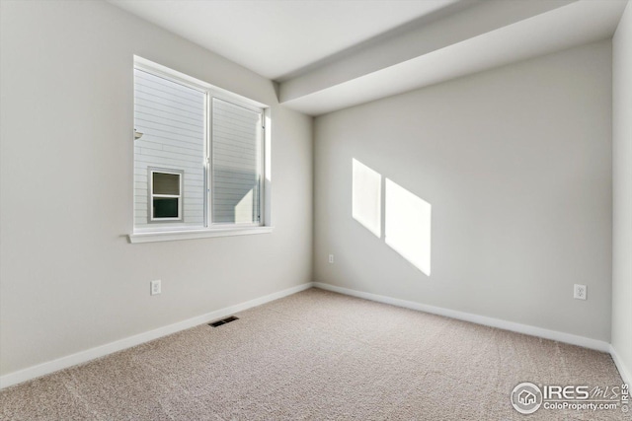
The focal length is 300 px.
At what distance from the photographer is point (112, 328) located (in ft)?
7.32

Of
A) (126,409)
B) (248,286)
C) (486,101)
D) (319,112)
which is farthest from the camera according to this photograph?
(319,112)

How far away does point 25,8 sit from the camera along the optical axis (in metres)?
1.85

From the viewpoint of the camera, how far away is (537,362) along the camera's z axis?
6.84 feet

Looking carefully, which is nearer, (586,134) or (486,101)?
(586,134)

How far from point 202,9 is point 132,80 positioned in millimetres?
770

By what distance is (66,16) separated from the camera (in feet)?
6.59

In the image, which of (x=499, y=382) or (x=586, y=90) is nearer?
(x=499, y=382)

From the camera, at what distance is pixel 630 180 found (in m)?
1.77

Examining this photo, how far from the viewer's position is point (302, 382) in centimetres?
187

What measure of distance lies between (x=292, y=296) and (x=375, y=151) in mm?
2006

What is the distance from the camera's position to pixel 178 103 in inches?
109

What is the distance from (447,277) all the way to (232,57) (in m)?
3.06

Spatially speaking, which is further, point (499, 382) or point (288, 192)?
point (288, 192)

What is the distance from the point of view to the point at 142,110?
8.25 feet

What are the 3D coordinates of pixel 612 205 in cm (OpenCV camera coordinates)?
(216, -4, 219)

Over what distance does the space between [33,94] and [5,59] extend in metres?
0.21

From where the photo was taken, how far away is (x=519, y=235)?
258 centimetres

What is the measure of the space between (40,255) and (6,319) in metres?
0.39

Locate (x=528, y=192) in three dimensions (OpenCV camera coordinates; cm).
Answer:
(179, -15, 253)

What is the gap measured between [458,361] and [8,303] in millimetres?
2890

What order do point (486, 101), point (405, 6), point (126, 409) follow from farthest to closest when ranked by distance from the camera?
1. point (486, 101)
2. point (405, 6)
3. point (126, 409)

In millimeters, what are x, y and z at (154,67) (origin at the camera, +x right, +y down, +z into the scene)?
(-1364, -1210, 2549)
